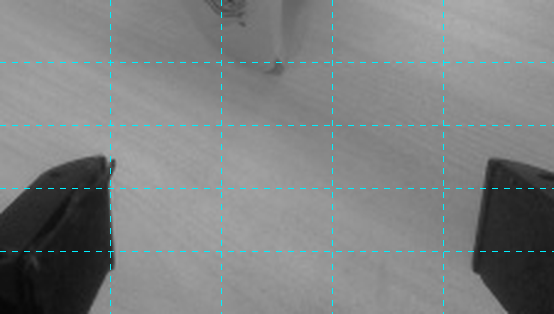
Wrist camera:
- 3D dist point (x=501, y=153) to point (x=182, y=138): 98 millimeters
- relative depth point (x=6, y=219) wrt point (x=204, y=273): -77 millimeters
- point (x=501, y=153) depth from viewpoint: 163 millimeters
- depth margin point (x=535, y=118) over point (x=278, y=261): 23 millimeters
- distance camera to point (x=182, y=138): 172 millimeters
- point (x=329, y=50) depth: 191 millimeters
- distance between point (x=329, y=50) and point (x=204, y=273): 92 millimeters
